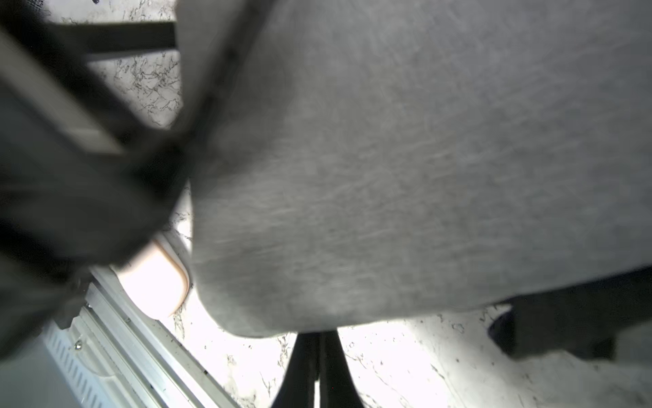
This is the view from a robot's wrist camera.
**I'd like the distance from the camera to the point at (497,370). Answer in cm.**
12.6 cm.

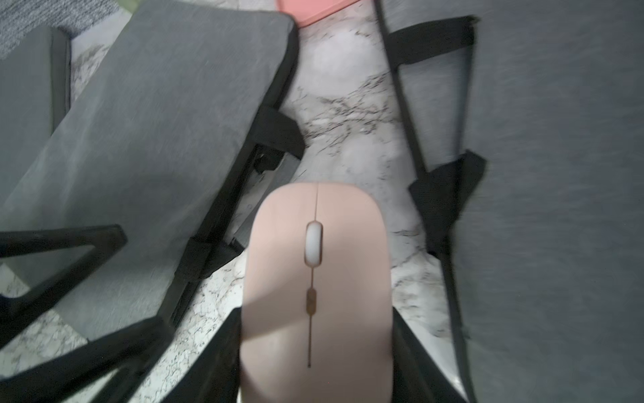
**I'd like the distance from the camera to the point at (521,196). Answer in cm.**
13.5 cm.

